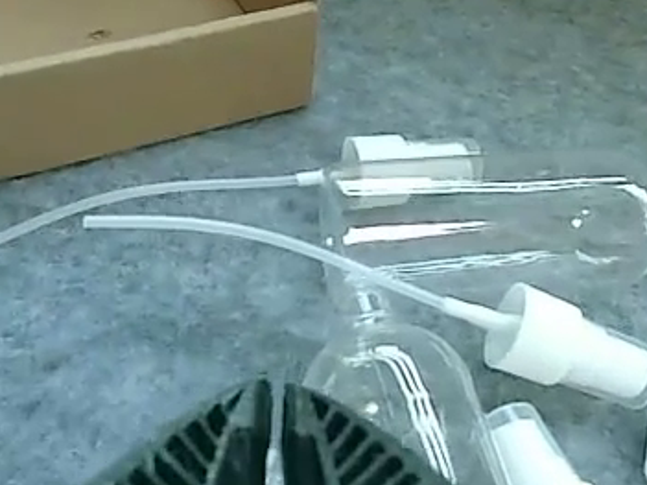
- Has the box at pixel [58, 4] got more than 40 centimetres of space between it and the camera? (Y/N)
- N
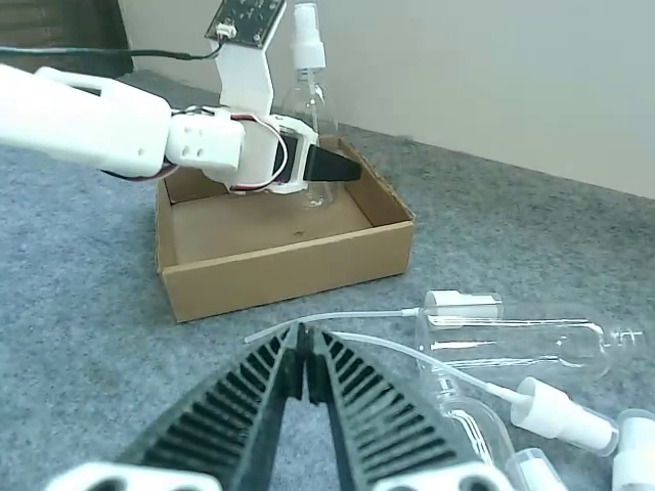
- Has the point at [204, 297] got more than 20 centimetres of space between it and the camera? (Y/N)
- Y
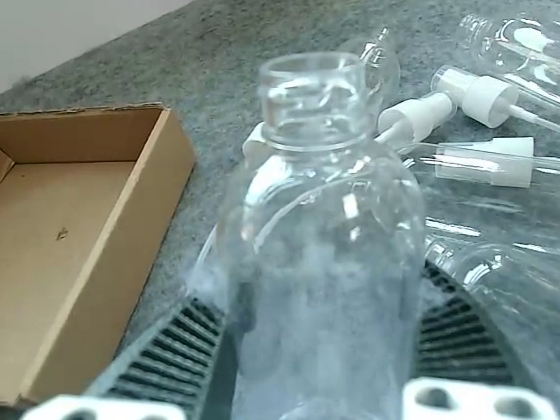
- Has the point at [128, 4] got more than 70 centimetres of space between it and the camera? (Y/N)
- N
